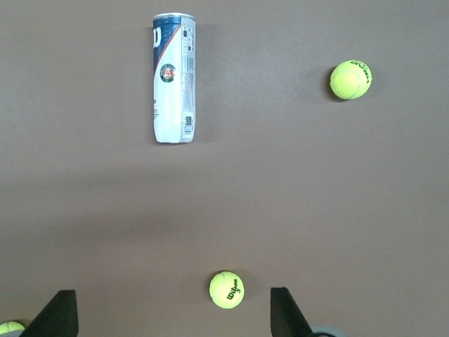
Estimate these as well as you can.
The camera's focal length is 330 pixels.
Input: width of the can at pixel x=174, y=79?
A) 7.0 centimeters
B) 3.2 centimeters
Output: A) 7.0 centimeters
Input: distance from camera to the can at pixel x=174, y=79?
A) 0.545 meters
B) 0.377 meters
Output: A) 0.545 meters
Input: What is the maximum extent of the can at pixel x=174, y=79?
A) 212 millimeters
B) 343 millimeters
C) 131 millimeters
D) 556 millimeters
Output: A) 212 millimeters
